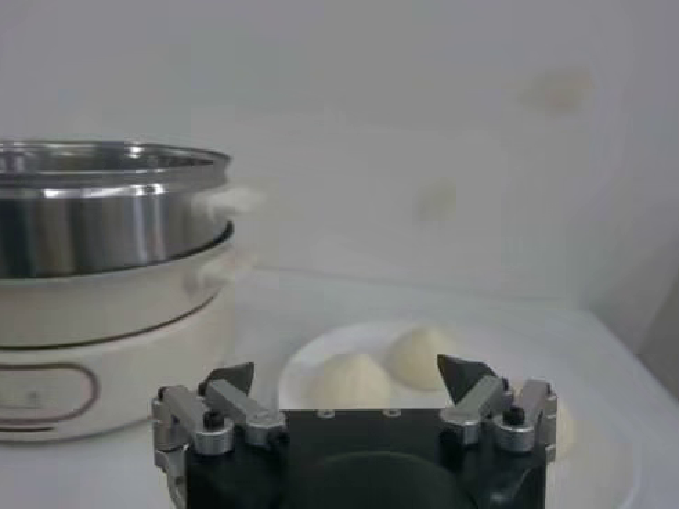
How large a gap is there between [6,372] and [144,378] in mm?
100

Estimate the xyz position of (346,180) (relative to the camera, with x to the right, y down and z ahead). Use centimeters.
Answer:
(1.1, -12.0, 74.8)

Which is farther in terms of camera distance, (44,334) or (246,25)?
(246,25)

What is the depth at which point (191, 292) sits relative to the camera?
1.313 ft

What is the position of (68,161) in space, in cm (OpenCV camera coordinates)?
(-33.3, -11.4, 54.8)

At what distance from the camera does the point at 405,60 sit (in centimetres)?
68.3

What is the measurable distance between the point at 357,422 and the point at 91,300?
267 millimetres

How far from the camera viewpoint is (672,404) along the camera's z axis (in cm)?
48.0

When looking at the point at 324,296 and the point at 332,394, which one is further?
the point at 324,296

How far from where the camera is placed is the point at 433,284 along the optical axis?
2.523 feet

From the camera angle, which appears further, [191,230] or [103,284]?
[191,230]

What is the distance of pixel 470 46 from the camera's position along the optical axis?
2.170 feet

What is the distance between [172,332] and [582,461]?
362 mm

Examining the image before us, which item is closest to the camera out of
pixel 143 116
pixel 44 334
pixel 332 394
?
pixel 44 334

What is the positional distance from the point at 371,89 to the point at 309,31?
13.0 cm

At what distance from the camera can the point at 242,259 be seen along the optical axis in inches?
17.20

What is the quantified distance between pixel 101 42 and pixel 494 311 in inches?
30.62

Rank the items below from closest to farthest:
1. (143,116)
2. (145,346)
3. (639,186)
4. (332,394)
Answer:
(145,346) → (332,394) → (639,186) → (143,116)

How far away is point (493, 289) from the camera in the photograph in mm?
755

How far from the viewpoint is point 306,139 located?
0.744 m

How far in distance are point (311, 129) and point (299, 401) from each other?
46.8 centimetres

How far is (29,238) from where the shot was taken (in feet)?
1.007

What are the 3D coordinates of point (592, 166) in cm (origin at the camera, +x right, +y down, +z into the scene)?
(37.3, -12.9, 68.0)
